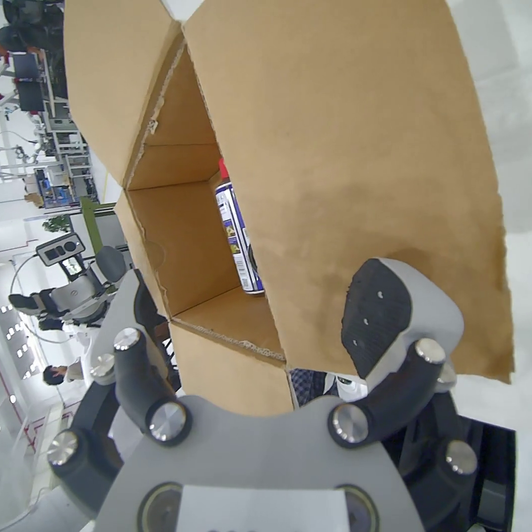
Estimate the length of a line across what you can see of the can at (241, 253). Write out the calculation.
True size ≈ 16.0 cm
Edge pixels: (221, 184), (254, 294)
Size in the image = √((254 - 221)² + (294 - 184)²) = 115 px
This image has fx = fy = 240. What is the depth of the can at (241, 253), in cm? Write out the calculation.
Depth = focal length × true size / size in the image = 240 × 16.0 / 115 = 33.4 cm
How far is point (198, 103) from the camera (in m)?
0.216
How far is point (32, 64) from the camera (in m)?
3.092
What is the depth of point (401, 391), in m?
0.061
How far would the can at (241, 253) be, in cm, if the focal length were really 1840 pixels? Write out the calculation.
Depth = focal length × true size / size in the image = 1840 × 16.0 / 115 = 256.0 cm
